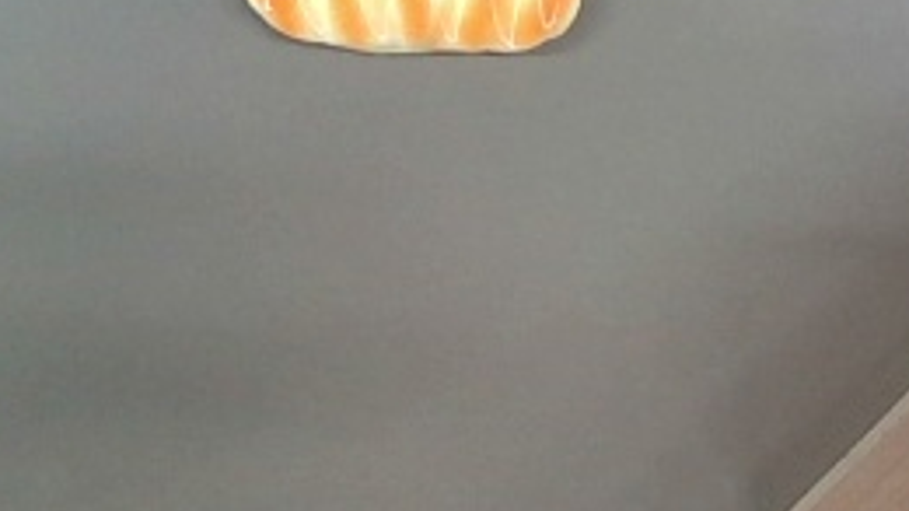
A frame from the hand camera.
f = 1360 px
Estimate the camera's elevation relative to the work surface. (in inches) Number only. 22.8
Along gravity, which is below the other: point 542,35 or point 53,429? point 53,429
